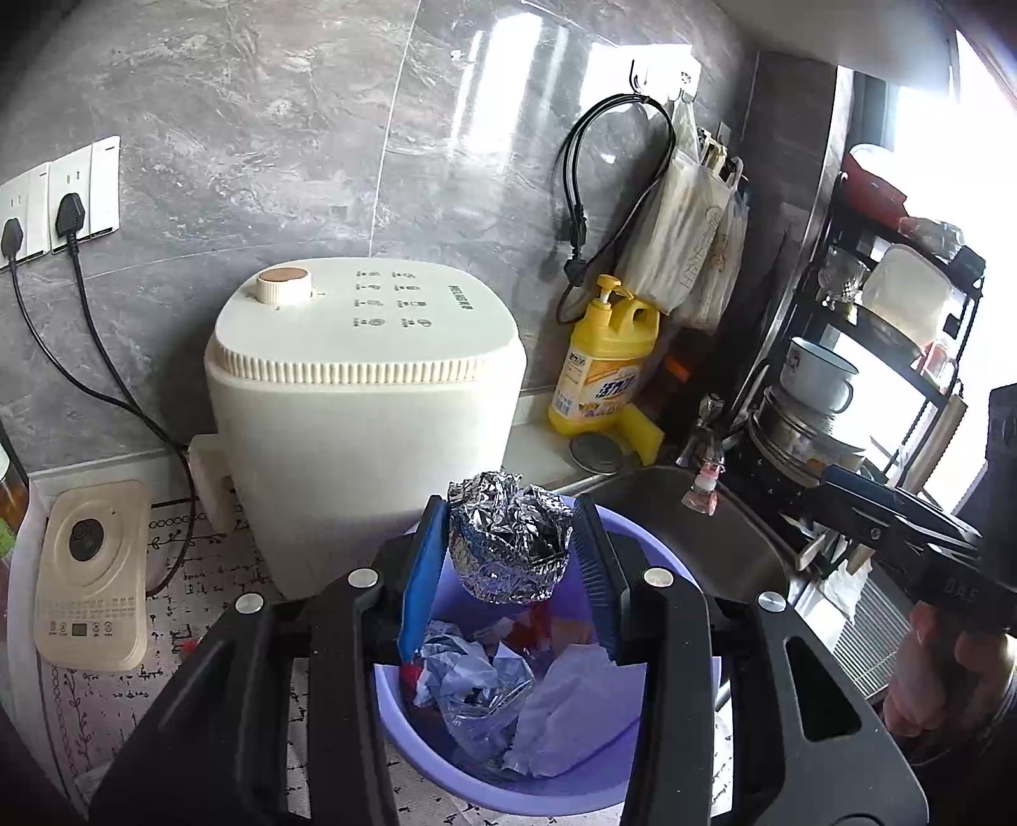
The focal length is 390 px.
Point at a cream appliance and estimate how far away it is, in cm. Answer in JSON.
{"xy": [363, 407], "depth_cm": 17.4}
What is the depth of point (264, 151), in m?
0.234
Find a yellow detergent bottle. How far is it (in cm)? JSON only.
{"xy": [604, 363], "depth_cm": 51.4}
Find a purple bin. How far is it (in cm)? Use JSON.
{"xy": [414, 737], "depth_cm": 11.4}
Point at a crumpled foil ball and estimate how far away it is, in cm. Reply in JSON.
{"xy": [509, 547], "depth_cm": 11.7}
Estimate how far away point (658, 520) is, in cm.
62.8
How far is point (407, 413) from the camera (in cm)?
18.6
